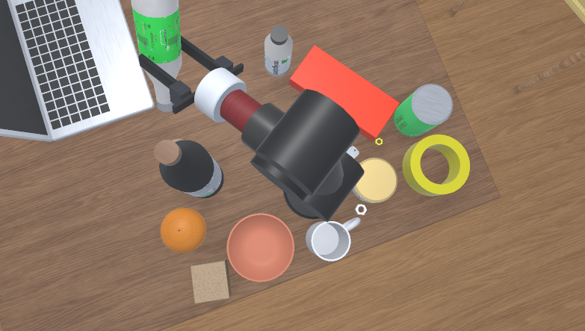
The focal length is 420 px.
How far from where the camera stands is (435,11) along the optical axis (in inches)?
63.57

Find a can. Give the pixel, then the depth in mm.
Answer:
(376, 181), 784 mm

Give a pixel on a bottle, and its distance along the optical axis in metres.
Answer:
[278,51], 0.730 metres

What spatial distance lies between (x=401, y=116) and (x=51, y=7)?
71.5 centimetres

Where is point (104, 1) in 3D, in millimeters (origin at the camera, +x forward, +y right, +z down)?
(826, -372, -325)

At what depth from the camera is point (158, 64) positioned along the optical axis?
59.7 cm

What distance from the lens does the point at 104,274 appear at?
0.77 metres

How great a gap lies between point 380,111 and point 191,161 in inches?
15.63

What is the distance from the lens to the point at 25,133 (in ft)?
2.38

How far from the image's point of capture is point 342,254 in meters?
0.70

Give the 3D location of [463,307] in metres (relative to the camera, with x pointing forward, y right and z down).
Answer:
(1.464, 0.598, 0.496)

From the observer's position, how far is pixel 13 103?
28.51 inches

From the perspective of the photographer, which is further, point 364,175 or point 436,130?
point 436,130

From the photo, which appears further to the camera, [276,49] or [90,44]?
[90,44]

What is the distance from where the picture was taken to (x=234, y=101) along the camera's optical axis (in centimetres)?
54.7

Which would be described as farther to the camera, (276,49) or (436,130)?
(436,130)

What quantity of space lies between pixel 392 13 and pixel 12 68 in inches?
29.08

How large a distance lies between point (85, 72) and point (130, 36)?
11.2 cm

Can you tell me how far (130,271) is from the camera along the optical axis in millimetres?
769

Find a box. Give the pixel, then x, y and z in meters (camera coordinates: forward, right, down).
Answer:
[211,281], at (0.734, -0.144, 0.205)
